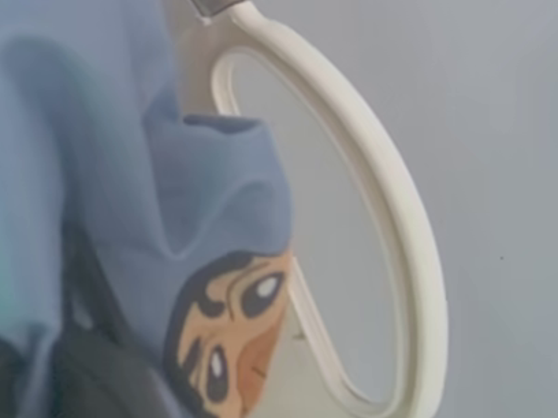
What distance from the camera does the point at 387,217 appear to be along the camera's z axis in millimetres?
158

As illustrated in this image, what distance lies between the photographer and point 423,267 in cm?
16.2

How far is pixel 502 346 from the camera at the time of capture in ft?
1.289

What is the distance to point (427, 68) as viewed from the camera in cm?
41.1

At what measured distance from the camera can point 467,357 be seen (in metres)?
0.378

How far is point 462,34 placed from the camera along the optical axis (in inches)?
17.09

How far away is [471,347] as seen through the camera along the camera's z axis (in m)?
0.381

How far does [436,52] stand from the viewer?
419 mm
